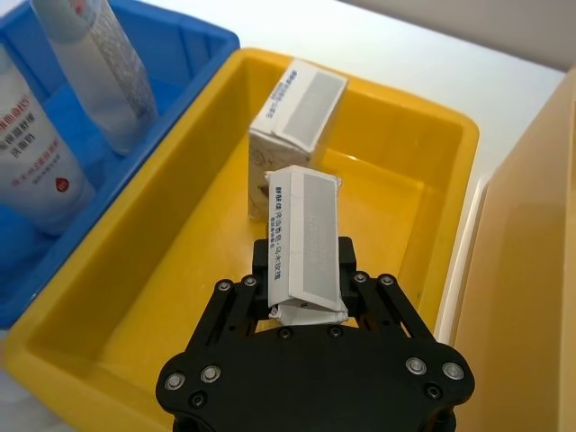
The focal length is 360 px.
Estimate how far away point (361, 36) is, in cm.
37.9
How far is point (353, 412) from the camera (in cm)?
9.5
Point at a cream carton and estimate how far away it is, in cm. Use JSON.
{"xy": [304, 236], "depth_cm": 15.0}
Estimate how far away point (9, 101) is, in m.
0.179
